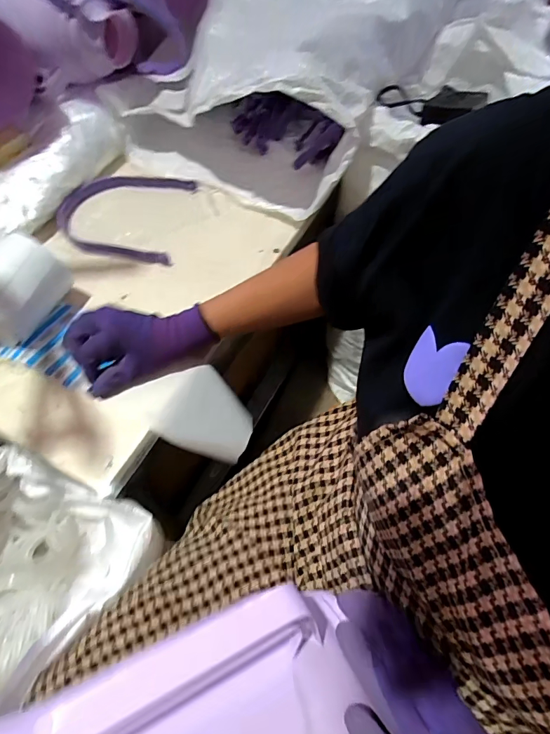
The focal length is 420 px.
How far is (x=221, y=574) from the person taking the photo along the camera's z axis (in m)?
0.419

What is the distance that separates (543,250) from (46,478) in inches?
21.21

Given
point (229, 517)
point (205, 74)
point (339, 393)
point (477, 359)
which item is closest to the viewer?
point (477, 359)

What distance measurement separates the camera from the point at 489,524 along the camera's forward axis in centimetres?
23.1

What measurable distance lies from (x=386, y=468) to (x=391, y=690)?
14.9 centimetres

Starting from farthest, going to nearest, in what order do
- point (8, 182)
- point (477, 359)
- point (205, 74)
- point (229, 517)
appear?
point (205, 74)
point (8, 182)
point (229, 517)
point (477, 359)

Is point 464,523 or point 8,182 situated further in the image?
point 8,182

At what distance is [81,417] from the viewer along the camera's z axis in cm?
50.1

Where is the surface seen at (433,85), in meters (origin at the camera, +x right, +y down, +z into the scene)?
(0.304, -0.541, 0.809)

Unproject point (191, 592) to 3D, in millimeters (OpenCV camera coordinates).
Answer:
(-82, 221, 411)

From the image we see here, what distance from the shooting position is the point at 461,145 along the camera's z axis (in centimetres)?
23.7

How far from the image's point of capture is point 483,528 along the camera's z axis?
236mm

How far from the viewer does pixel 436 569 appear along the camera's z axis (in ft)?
0.896

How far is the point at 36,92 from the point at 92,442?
0.607m

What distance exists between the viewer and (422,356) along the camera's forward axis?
0.257m

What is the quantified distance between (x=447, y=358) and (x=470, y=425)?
40 millimetres

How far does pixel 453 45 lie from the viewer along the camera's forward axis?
2.638 feet

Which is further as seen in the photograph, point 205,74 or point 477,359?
point 205,74

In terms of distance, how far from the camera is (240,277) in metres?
0.680

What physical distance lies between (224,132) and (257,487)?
70.7 cm

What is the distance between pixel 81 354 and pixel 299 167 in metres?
0.530

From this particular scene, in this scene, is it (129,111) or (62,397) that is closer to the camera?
(62,397)

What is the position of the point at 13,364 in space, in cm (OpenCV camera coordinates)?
(-32.6, -0.3, 52.4)
